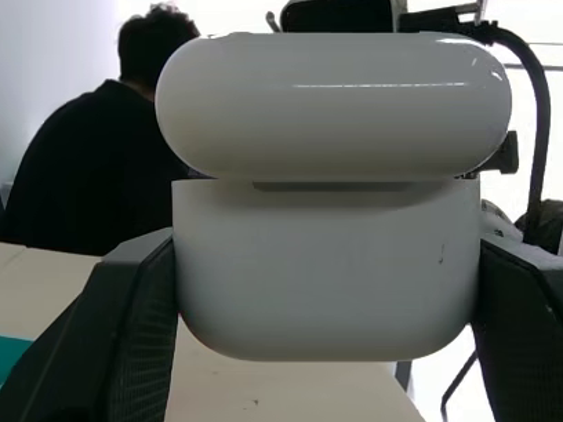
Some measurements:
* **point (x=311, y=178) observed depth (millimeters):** 81
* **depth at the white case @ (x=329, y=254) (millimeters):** 86
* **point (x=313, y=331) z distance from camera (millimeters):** 87
